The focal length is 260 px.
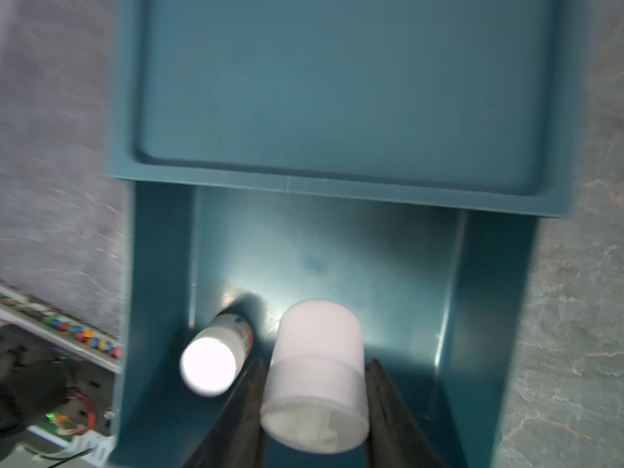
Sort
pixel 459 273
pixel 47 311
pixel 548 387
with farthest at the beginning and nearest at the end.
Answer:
pixel 47 311 → pixel 548 387 → pixel 459 273

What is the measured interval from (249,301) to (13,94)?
17.32 inches

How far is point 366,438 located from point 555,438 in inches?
16.32

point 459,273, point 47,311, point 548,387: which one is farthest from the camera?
point 47,311

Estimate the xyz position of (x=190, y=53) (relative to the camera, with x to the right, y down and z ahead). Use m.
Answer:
(-0.049, -0.067, 0.103)

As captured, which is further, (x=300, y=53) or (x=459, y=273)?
(x=459, y=273)

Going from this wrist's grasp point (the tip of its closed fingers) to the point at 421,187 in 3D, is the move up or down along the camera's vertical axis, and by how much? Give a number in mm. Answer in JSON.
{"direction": "up", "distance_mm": 66}

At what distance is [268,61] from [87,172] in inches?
14.33

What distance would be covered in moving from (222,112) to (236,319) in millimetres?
125

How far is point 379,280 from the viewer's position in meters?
0.18

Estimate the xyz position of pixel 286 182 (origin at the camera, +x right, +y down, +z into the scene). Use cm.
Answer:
(-1.0, -1.9, 10.2)

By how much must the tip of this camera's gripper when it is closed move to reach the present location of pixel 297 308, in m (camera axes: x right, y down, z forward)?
(-0.005, -0.022, 0.008)

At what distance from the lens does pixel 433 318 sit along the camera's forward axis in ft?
0.58

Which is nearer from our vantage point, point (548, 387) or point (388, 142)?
point (388, 142)

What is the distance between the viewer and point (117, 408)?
14.0cm

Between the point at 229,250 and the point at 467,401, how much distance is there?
16.5 centimetres

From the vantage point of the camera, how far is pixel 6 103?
340 millimetres

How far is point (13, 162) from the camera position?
1.129 feet

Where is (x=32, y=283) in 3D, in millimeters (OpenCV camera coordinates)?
(-378, 63, 352)

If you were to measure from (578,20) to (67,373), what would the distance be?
0.54 metres

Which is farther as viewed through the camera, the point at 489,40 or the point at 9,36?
the point at 9,36

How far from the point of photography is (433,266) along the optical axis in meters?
0.17

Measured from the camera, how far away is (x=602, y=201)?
1.019ft

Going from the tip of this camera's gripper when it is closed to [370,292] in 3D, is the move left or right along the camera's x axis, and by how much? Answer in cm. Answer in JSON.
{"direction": "right", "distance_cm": 4.0}

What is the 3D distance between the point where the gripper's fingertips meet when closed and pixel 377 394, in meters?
0.03

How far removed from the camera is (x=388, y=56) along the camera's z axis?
100 mm

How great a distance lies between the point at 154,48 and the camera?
0.10 meters
